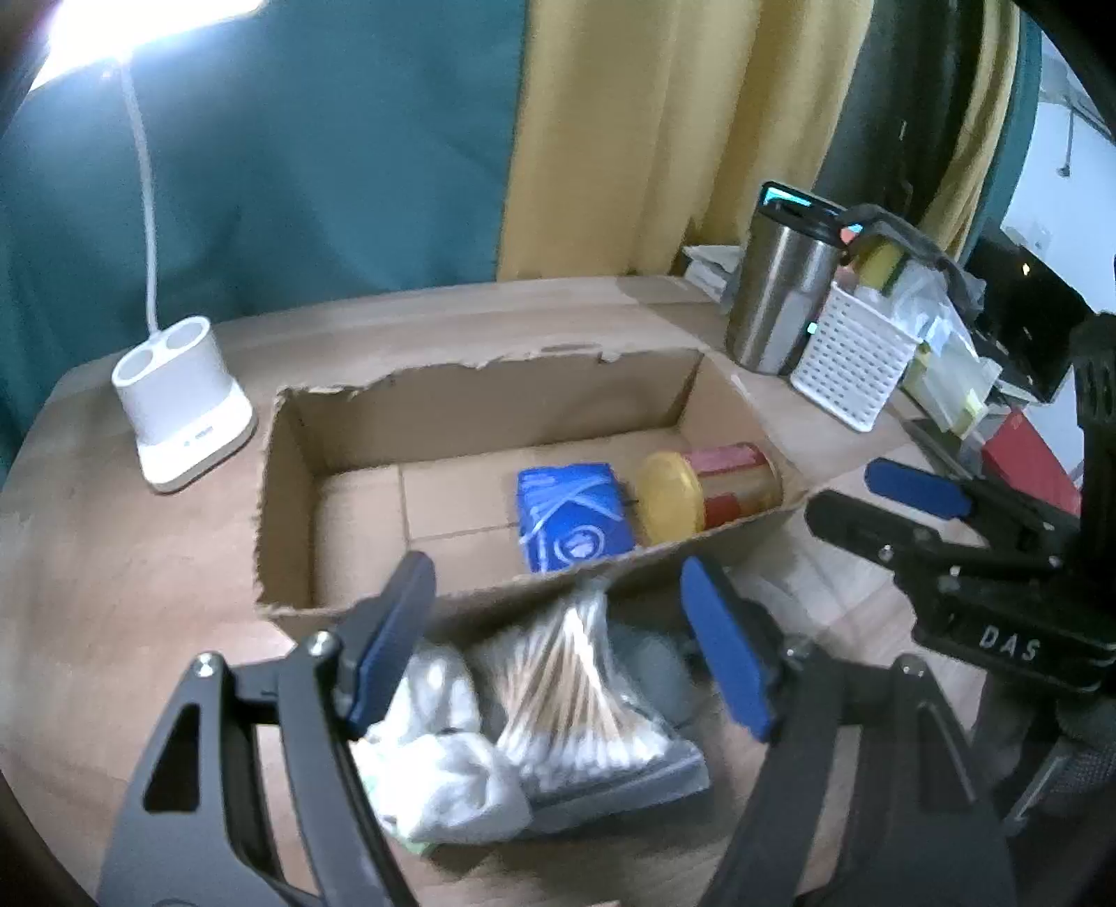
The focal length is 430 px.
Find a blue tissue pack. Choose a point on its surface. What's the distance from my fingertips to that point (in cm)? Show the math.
Where the fingertips would meet: pixel (556, 562), depth ≈ 13.1 cm
Blue tissue pack: pixel (571, 508), depth ≈ 22.1 cm
Ahead = object depth - fingertip depth = 22.1 - 13.1 = 9.0 cm
Right of the fingertips ≈ 0.8 cm
Down from the fingertips ≈ -0.5 cm
Distance = √(ahead² + right² + down²) = √(9.0² + 0.8² + (-0.5)²) = 9.0 cm
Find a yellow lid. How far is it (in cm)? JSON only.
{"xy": [668, 489], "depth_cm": 21.0}
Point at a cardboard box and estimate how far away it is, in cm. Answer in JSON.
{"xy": [416, 458], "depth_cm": 24.7}
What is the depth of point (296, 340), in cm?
34.0
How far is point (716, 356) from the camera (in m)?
0.396
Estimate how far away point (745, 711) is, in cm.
6.7
